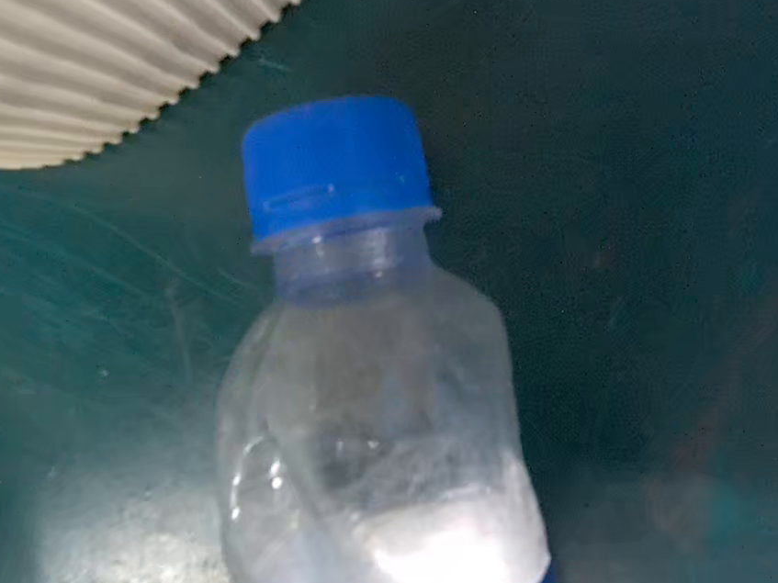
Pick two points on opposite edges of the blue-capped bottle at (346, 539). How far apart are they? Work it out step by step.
Real size ≈ 4.7 cm
Edges: (228, 564), (535, 500)
Apparent size = √((535 - 228)² + (564 - 500)²) = 314 px
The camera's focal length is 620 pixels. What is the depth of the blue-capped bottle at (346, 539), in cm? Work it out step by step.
Distance from the camera = focal length × real size / apparent size = 620 × 4.7 / 314 = 9.3 cm
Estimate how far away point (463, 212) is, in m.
0.13
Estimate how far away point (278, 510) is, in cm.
8.7
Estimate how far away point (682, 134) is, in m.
0.12
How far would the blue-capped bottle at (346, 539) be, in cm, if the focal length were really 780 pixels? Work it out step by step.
Distance from the camera = focal length × real size / apparent size = 780 × 4.7 / 314 = 11.7 cm
